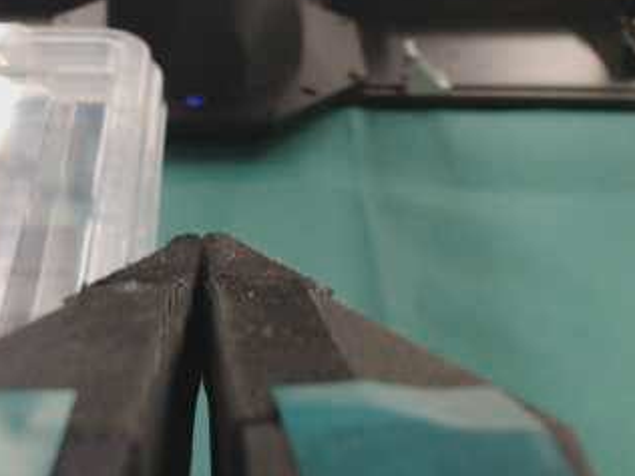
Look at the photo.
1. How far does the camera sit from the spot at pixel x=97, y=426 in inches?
3.3 inches.
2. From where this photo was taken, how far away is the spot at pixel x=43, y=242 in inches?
17.7 inches.
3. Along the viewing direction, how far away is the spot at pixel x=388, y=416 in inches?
3.4 inches.
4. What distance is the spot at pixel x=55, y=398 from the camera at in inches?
3.5 inches.
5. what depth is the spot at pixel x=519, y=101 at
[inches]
31.7 inches.
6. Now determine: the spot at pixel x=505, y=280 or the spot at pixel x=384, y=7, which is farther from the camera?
The spot at pixel x=384, y=7.
